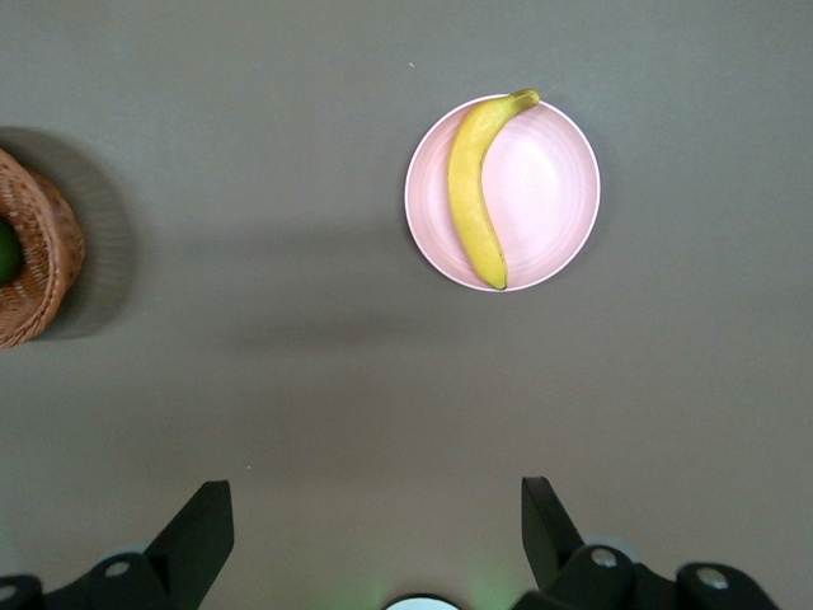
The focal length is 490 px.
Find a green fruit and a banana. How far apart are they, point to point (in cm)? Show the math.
Green fruit: at (9, 244), depth ~ 54.6 cm
Banana: at (484, 121), depth ~ 46.2 cm
Offset in the image plane ~ 53.0 cm
Depth offset = 54.6 - 46.2 = 8.4 cm
Total distance = sqrt(offset in the image plane**2 + depth offset**2) = sqrt(53.0**2 + 8.4**2) = 53.7 cm
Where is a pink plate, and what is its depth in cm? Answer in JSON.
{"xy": [540, 170], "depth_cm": 50.0}
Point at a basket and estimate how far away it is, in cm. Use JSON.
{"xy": [34, 209], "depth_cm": 49.7}
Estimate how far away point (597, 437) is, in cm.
58.6
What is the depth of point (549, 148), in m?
0.490
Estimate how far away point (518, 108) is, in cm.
45.8
